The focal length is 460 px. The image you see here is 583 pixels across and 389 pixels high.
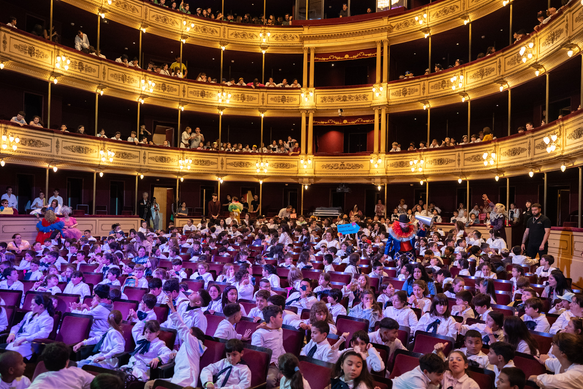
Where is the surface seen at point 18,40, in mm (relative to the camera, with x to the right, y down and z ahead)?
(-9209, -5199, 15570)

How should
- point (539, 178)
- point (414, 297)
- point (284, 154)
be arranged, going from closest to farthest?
1. point (414, 297)
2. point (539, 178)
3. point (284, 154)

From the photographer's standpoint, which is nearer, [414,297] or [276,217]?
[414,297]

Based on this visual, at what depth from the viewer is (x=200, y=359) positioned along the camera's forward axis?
490 cm

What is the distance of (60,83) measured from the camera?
17.3 metres

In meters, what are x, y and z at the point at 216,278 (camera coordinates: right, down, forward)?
(-1.52, 1.70, 9.27)

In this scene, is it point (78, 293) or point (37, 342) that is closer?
point (37, 342)

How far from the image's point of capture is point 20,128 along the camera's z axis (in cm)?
1549

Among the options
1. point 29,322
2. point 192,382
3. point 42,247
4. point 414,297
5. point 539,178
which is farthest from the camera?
point 539,178

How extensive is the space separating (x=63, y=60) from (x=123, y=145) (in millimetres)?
3975

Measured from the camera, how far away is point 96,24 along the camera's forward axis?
787 inches

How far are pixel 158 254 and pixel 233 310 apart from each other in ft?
22.7

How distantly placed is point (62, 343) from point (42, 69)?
1545 centimetres

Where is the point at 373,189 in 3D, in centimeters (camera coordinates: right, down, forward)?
(424, -24, 2415)

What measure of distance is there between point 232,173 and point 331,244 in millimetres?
10687

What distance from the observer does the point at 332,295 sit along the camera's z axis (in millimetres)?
6551

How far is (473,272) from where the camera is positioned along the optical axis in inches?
361

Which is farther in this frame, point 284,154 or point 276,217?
point 284,154

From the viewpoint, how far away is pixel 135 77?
19.9 metres

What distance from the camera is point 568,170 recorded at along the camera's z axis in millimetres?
16059

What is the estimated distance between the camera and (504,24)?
19.0 metres

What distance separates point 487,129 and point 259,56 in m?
11.6

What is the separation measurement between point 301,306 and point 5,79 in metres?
15.9
